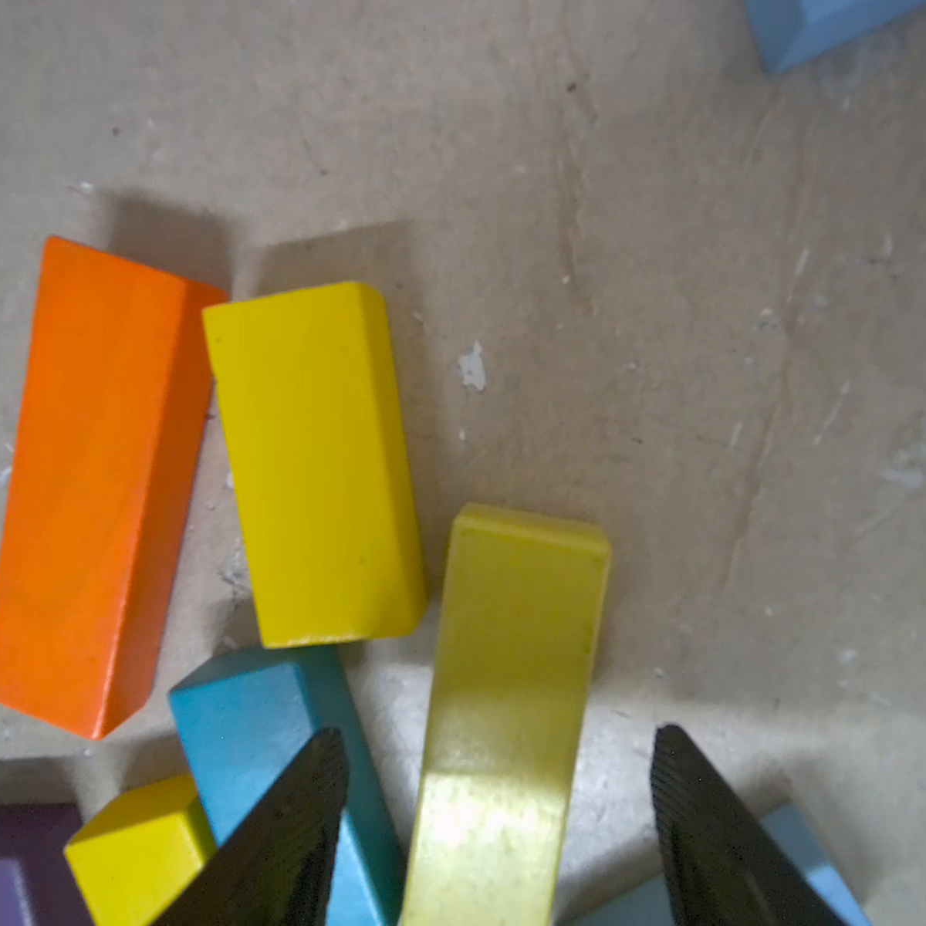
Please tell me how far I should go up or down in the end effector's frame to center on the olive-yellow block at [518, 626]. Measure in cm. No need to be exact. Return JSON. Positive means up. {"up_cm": 2}
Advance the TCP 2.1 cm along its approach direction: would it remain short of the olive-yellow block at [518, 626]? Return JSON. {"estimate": false}
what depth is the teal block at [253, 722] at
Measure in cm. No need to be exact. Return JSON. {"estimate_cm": 10}
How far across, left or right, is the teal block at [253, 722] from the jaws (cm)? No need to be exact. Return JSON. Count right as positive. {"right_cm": -5}
